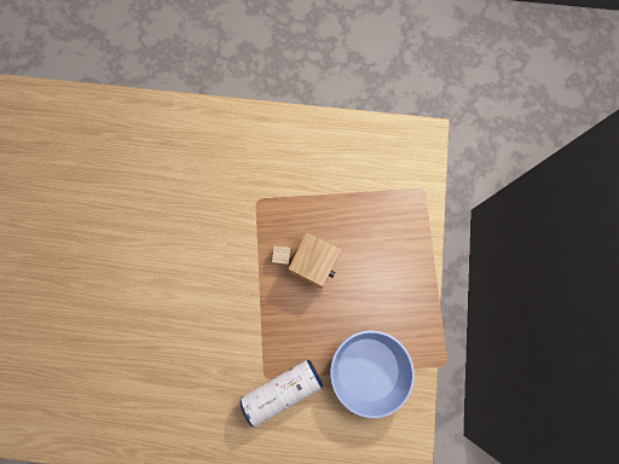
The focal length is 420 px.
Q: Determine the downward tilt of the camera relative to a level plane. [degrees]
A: 78
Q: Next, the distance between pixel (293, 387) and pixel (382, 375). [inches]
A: 6
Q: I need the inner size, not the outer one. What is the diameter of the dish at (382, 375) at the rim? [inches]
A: 5
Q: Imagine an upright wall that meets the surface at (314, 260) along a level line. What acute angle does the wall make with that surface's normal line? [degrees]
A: 0
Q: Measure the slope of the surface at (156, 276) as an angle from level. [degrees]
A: 0
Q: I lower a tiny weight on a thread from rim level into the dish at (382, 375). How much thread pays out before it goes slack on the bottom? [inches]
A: 2
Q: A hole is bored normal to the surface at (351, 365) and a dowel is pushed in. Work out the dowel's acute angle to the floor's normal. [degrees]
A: 0
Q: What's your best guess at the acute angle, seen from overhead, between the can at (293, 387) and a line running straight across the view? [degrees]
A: 29
